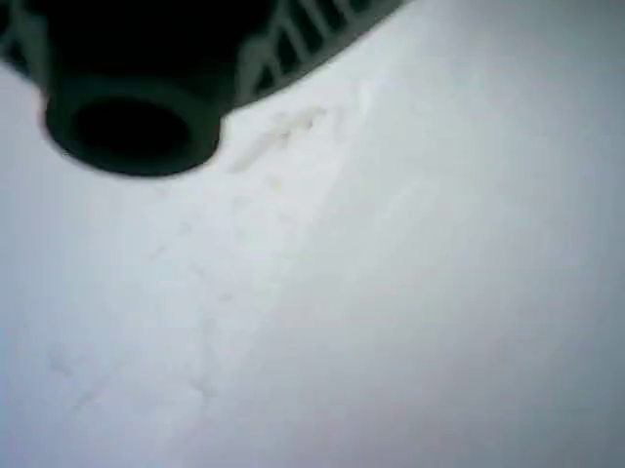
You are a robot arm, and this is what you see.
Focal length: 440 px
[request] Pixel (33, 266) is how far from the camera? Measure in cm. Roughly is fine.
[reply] 24 centimetres
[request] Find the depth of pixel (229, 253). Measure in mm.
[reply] 261 millimetres
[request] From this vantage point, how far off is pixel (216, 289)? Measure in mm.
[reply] 259 millimetres
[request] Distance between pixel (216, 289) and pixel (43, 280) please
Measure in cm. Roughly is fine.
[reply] 9 centimetres
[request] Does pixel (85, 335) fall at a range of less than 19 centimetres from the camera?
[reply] no
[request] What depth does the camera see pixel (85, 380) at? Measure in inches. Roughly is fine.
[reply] 10 inches
